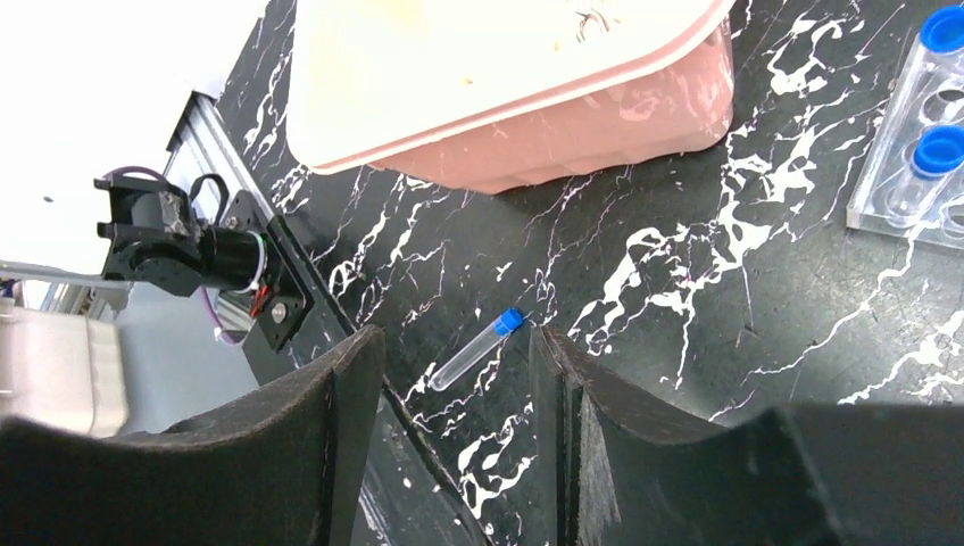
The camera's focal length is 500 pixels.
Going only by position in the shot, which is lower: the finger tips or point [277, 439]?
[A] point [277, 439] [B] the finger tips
A

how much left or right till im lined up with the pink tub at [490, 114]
13 mm to the right

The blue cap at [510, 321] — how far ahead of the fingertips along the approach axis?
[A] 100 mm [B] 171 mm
A

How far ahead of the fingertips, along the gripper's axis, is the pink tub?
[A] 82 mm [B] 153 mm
A

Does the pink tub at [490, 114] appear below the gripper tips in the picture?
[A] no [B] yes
A

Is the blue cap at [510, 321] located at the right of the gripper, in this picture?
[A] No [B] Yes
B

